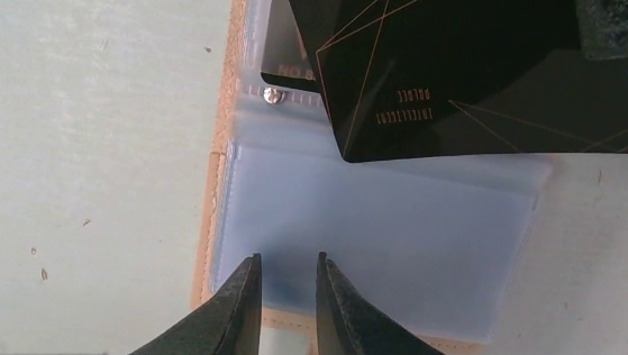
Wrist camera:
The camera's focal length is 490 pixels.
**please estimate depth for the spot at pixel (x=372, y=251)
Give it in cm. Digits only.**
15.4

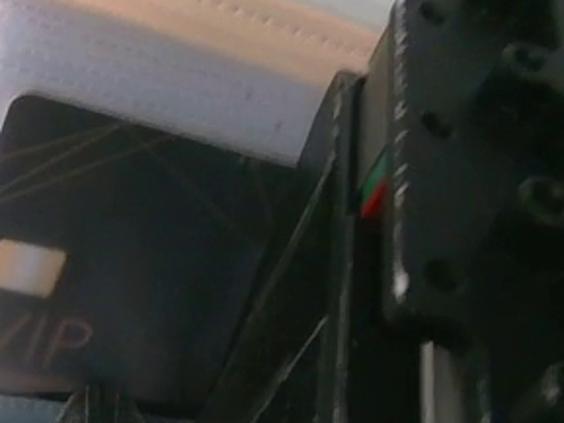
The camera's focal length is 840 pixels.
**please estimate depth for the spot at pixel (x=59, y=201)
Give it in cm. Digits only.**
12.2

